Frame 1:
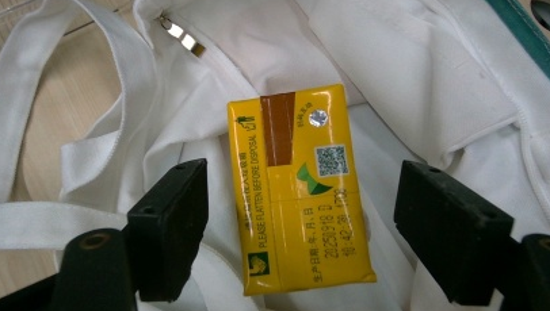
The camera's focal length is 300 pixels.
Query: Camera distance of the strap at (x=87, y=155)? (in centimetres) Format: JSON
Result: {"answer_cm": 15.1}
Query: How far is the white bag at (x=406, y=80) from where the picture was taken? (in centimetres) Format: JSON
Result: {"answer_cm": 18.2}
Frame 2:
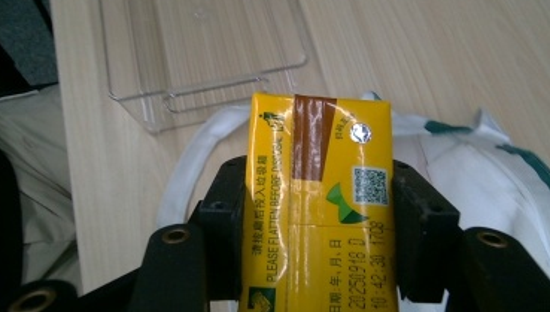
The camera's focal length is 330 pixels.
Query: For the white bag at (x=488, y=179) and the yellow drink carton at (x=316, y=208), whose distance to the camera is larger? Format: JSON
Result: {"answer": "white bag"}
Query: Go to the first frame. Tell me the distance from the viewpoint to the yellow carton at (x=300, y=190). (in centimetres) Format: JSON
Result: {"answer_cm": 9.2}
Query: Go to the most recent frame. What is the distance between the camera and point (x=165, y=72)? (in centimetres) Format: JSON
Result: {"answer_cm": 33.2}
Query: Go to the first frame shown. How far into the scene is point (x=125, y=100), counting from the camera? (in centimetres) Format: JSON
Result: {"answer_cm": 14.3}
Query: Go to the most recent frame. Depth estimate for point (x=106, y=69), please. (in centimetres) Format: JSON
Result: {"answer_cm": 32.8}
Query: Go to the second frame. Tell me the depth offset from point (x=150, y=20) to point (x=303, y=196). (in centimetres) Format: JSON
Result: {"answer_cm": -27.9}
